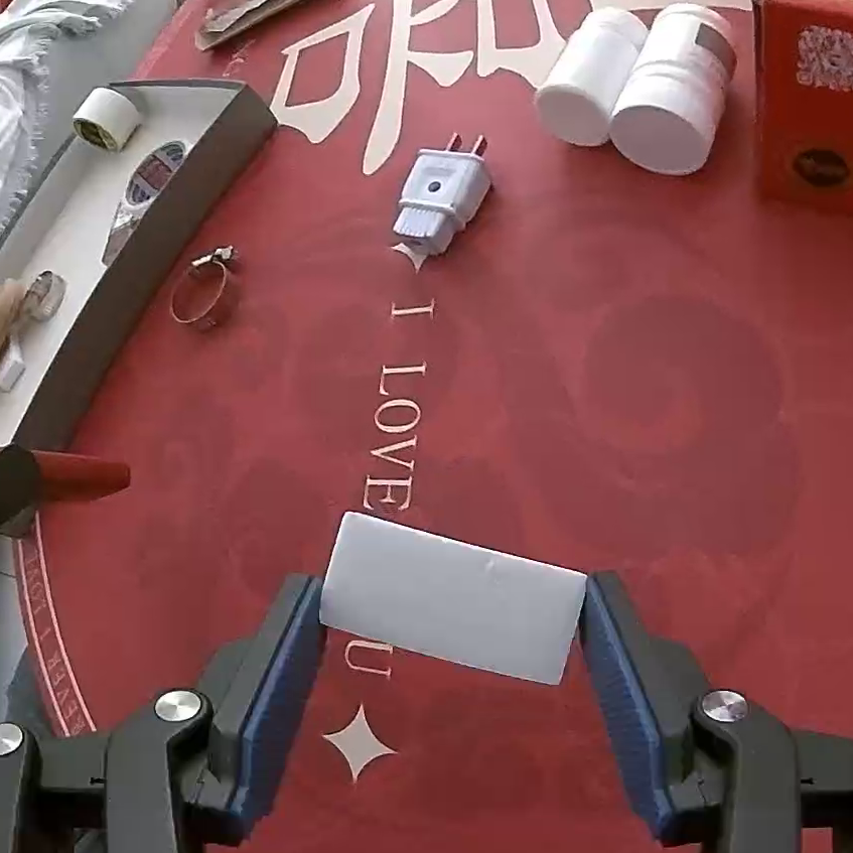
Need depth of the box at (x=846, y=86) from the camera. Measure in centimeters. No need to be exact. 13cm
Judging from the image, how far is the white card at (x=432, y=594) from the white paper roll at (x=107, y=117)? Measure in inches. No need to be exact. 17in
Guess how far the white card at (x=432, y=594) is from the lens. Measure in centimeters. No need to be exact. 11cm
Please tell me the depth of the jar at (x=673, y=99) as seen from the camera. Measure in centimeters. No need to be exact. 18cm
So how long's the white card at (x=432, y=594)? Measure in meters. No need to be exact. 0.05m
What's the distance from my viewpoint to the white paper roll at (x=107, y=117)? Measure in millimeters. 357mm
